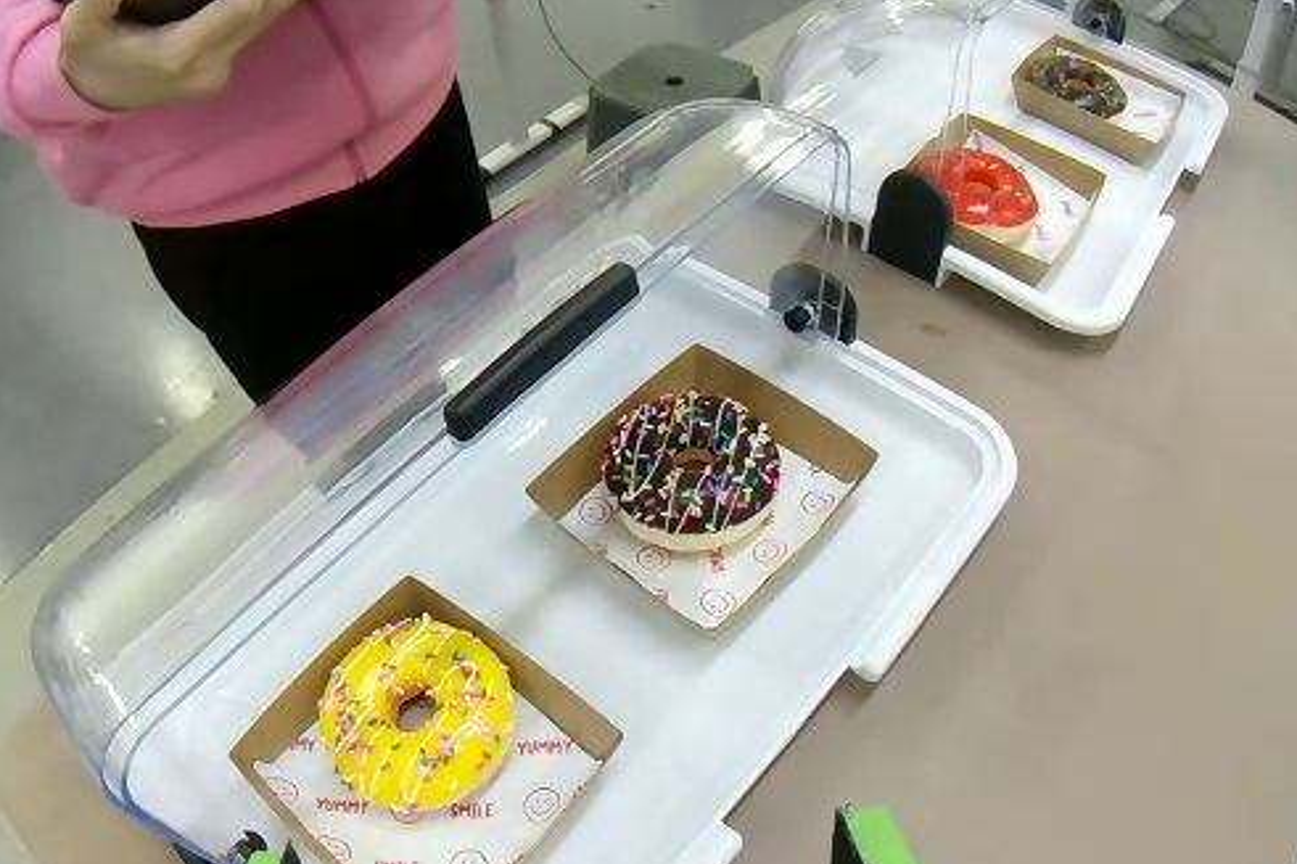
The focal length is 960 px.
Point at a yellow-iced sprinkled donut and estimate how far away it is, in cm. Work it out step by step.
Pixel: (434, 767)
Endpoints: (329, 745), (509, 685)
Size in the image = sqrt((509 - 329)**2 + (745 - 685)**2) = 190 px
True size ~ 9.0 cm
Distance = focal length * true size / size in the image = 960 * 9.0 / 190 = 45.5 cm
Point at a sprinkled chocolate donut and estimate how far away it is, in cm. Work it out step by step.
Pixel: (688, 458)
Endpoints: (603, 471), (777, 471)
Size in the image = 777 - 603 = 174 px
True size ~ 9.0 cm
Distance = focal length * true size / size in the image = 960 * 9.0 / 174 = 49.7 cm
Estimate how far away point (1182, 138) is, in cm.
65.2
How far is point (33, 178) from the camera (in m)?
2.517
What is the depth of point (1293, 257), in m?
0.582
